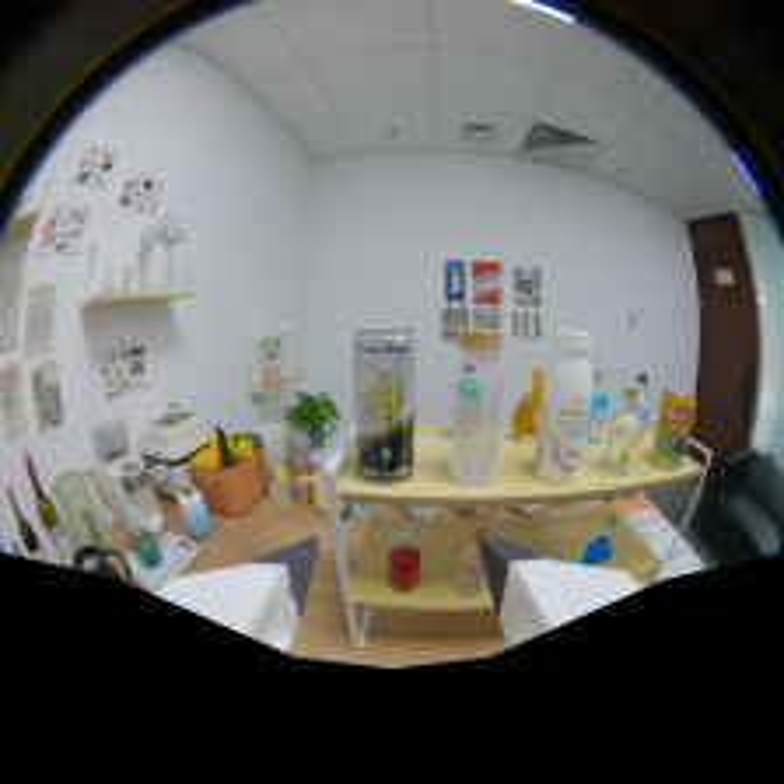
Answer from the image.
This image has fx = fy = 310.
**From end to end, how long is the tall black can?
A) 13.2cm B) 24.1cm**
A

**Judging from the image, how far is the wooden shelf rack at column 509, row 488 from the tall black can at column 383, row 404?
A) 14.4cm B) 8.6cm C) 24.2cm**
A

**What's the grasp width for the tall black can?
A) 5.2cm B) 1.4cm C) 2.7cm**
A

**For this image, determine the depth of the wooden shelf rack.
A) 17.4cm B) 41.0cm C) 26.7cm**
C

